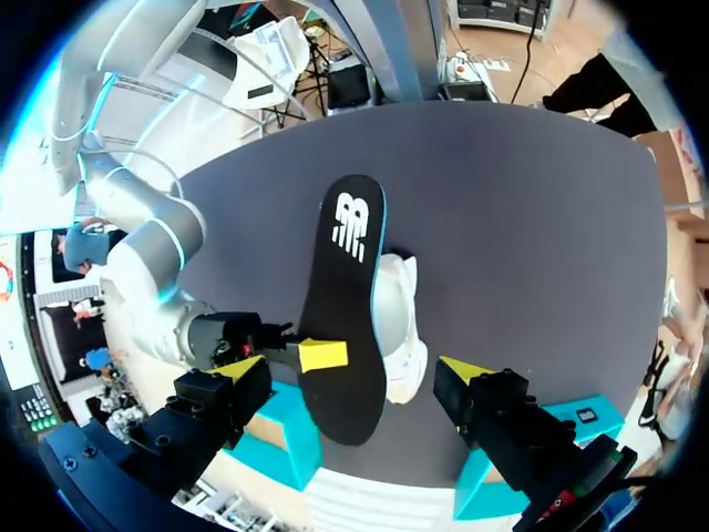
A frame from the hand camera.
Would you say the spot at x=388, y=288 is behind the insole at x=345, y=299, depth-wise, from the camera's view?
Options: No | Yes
Yes
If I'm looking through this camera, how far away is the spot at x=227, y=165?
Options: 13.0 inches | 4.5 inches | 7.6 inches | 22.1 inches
22.1 inches
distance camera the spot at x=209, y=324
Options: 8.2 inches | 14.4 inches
8.2 inches
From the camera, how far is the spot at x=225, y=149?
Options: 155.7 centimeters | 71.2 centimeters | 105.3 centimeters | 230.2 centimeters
155.7 centimeters
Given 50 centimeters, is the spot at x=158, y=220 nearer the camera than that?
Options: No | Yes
Yes
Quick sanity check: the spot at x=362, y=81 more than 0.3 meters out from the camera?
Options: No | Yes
Yes
